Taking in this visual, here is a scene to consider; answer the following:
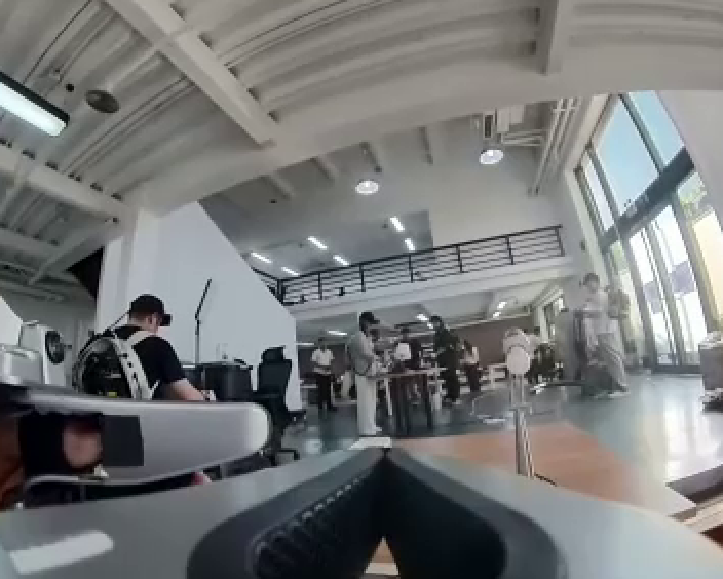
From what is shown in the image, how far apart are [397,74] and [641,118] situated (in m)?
4.131

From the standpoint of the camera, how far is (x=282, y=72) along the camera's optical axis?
68.88 inches

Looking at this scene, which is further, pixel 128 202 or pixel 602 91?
pixel 128 202

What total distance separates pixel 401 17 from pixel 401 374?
347.7 cm

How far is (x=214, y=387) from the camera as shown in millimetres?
3501

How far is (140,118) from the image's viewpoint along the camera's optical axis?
185.9 centimetres

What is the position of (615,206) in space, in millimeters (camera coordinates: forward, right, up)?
(4425, 4502, 1535)

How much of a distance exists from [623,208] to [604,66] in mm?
4073

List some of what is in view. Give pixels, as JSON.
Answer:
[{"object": "lamp", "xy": [520, 393]}]

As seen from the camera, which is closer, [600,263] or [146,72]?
[146,72]

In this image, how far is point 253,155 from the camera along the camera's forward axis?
7.036ft

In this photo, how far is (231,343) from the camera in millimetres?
4189

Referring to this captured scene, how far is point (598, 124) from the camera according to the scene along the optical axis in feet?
13.974

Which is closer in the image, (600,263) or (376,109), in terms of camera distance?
(376,109)

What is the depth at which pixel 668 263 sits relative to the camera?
10.686 ft

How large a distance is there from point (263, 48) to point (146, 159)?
58.45 inches

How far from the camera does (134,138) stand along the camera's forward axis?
2.035m

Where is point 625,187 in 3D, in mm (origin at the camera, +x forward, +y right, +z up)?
(4007, 4364, 1749)
